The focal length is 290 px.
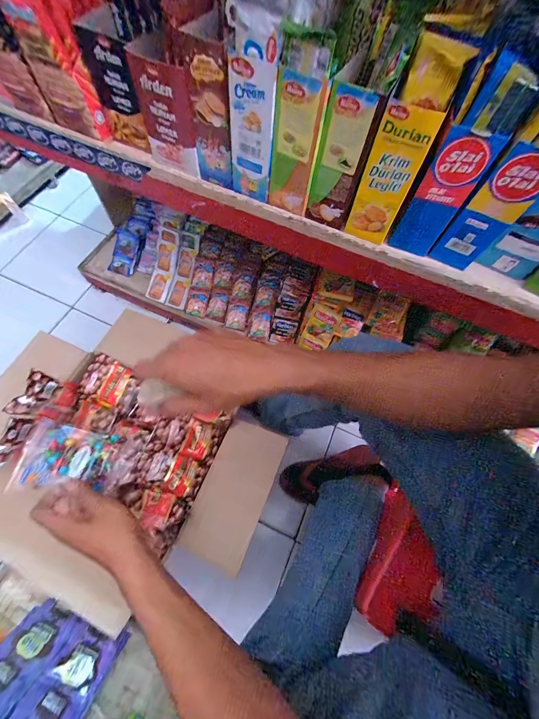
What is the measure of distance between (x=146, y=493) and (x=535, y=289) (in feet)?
2.17

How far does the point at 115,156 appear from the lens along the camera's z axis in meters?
0.46

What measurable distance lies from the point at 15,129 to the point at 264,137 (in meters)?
0.47

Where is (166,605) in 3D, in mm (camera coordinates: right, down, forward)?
(-101, 243, 287)

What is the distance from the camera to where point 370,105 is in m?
0.29

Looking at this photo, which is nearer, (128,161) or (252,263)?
(128,161)

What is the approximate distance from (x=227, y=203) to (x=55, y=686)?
816mm

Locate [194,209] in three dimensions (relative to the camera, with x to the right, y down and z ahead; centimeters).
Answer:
(-12.5, -25.1, 48.7)

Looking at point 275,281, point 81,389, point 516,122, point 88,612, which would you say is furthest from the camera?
point 275,281

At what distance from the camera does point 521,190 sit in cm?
30.5

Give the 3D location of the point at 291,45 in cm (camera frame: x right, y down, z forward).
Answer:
(2.1, -29.7, 27.5)

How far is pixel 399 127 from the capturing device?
29.0 centimetres

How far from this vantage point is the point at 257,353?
269 millimetres

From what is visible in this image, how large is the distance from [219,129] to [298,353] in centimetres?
31.8

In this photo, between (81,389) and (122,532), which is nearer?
(122,532)

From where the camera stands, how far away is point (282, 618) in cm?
42.2

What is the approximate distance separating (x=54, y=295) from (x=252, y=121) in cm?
90.7

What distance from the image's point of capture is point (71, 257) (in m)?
1.01

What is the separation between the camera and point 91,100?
41.1 centimetres

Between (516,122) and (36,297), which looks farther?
(36,297)

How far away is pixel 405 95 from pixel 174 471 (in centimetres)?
64.2

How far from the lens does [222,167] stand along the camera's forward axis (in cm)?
41.2

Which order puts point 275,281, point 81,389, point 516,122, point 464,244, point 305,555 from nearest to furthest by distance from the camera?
point 516,122 < point 464,244 < point 305,555 < point 81,389 < point 275,281
